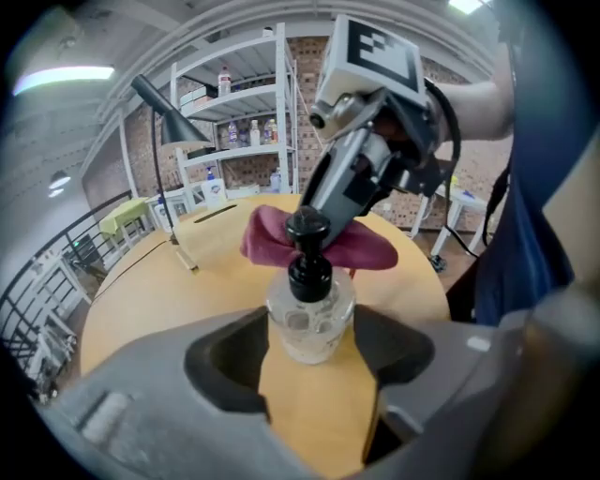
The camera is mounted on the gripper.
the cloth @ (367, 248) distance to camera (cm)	12
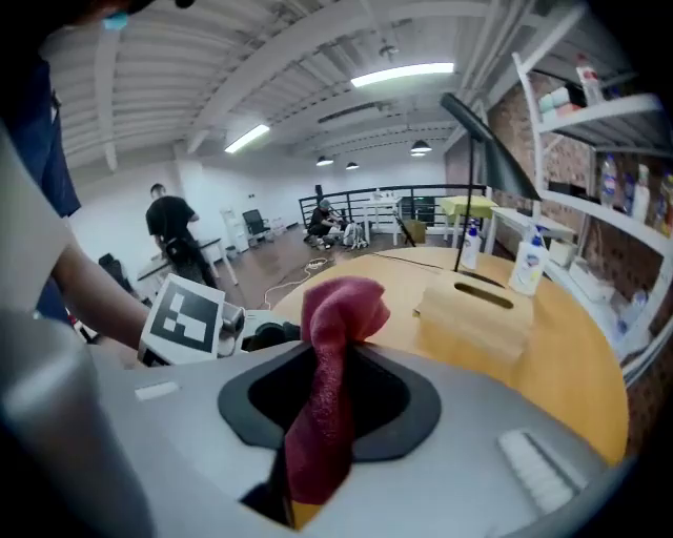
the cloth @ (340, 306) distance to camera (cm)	10
